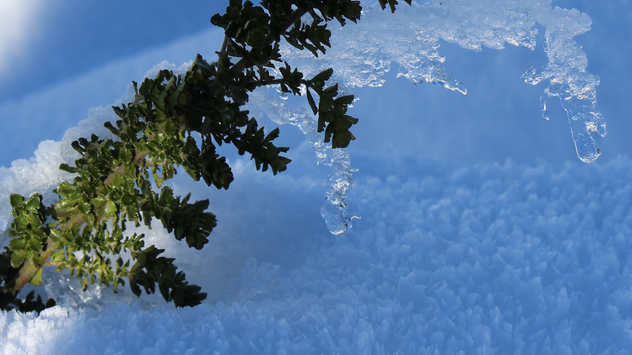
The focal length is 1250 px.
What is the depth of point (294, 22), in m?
0.201
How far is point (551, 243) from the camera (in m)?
0.260
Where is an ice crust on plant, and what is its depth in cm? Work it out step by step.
Location: (424, 62)
Endpoints: (254, 107), (589, 28)
Span in pixels = sqrt((589 - 254)^2 + (107 - 28)^2) = 344 px
Actual span ≈ 6.0 cm
Depth = focal length * actual span / span in pixels = 1250 * 6.0 / 344 = 21.8 cm
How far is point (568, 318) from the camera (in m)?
0.237
